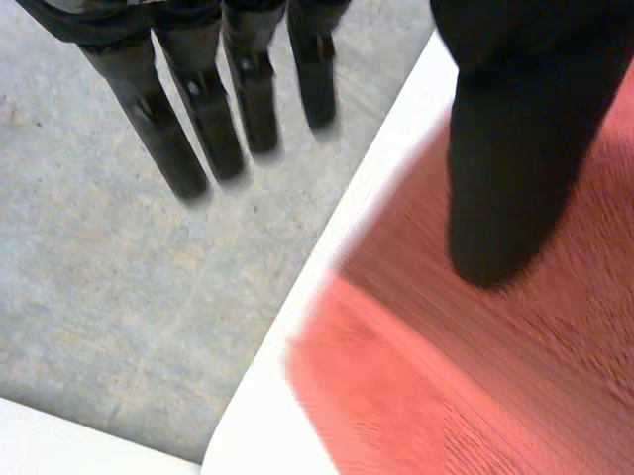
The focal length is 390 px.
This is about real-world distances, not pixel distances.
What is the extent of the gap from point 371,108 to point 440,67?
0.125 m

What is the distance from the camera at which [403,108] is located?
50.1 cm

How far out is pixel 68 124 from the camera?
47.1cm

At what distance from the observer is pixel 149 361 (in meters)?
0.527

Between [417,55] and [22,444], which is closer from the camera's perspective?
[22,444]

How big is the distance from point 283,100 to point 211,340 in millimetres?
347

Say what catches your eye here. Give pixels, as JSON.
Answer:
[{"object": "towel", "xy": [475, 376]}]

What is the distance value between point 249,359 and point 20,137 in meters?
0.403

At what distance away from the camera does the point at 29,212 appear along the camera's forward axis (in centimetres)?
47.2

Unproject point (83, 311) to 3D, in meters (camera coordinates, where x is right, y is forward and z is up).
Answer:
(-0.304, 0.500, -0.091)

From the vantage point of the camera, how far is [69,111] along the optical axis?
0.470m

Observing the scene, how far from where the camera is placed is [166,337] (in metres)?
0.528

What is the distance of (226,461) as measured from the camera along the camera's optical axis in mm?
442

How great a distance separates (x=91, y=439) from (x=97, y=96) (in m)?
0.430

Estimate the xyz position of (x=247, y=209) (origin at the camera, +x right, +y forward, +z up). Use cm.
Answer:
(-9.7, 53.3, 4.3)

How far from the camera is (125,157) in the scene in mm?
490

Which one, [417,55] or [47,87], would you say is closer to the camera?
[47,87]
